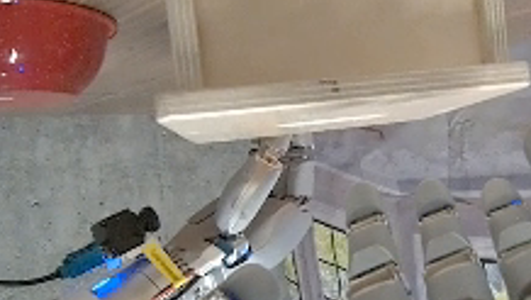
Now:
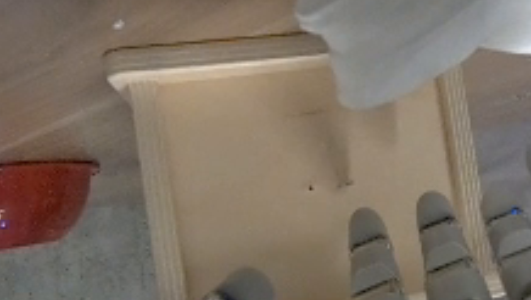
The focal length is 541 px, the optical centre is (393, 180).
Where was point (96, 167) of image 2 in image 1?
[112, 23]
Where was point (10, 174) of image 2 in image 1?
[24, 8]
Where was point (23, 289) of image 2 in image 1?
[44, 186]
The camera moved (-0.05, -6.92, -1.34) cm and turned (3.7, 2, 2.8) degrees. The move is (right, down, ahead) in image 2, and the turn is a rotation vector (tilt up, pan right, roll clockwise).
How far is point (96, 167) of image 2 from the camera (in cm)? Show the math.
Same point in image 1: (112, 23)
Lens distortion: small, but non-square pixels can throw off triangulation
Depth by eye ~ 46.8 cm
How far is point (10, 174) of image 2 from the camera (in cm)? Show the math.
Same point in image 1: (24, 8)
Lens distortion: small, but non-square pixels can throw off triangulation
Depth by eye ~ 39.4 cm
